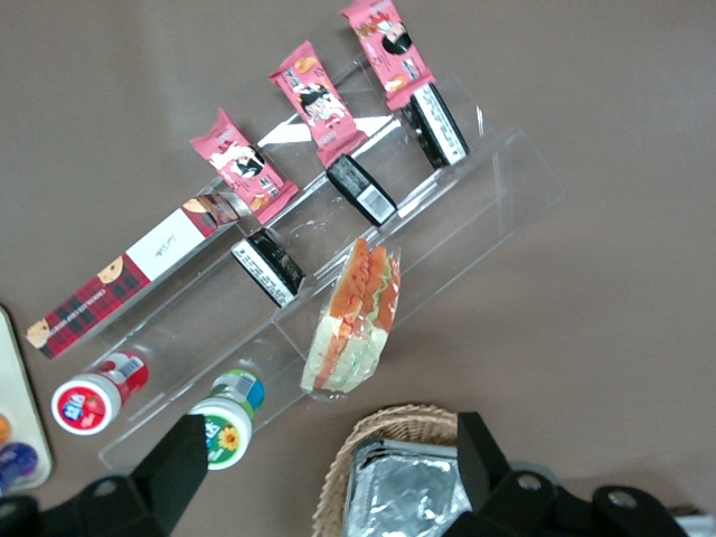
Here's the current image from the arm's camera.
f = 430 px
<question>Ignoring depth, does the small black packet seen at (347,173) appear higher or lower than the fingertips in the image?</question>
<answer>Higher.</answer>
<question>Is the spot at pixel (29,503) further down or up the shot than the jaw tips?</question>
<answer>Down.</answer>
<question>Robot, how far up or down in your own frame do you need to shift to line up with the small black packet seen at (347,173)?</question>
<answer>Up: 109 mm.</answer>
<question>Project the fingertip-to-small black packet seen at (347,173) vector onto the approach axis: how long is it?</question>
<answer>258 mm.</answer>
